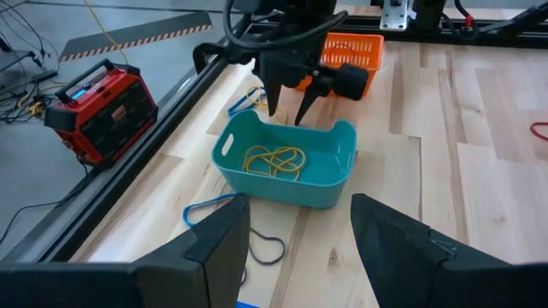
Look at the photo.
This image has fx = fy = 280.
**side-to-side offset of the smooth teal basket at (328, 145) from fingertips
(Unit: cm) A rough figure will do.**
Right: 6 cm.

**Forward distance along the gripper's pointing direction, fingertips to the smooth teal basket at (328, 145)? (Unit: cm) A rough figure will do.**
24 cm.

